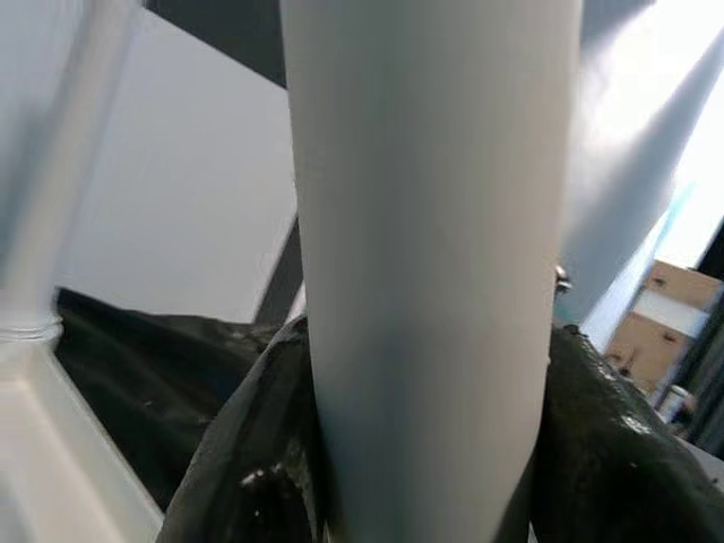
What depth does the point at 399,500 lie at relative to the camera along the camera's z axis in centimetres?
6.2

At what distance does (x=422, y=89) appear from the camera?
53 millimetres

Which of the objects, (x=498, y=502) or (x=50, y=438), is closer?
(x=498, y=502)

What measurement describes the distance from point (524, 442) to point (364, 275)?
0.103 feet

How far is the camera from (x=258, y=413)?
0.060 m

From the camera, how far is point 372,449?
2.41 inches

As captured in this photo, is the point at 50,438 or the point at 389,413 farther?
the point at 50,438

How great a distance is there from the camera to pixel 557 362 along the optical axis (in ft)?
0.219

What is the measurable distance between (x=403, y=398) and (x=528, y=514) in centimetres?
2.7

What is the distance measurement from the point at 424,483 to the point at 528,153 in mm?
44

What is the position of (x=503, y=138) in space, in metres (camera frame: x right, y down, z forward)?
(0.016, -0.016, 0.054)

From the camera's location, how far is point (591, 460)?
0.055 metres

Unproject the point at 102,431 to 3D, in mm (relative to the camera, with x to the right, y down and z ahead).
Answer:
(-219, 133, 382)

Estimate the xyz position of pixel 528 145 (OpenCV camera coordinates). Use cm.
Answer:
(2.0, -1.5, 5.6)

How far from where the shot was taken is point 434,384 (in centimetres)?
5.7

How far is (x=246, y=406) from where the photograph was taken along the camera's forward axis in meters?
0.062

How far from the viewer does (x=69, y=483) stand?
343mm

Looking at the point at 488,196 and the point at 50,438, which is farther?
the point at 50,438
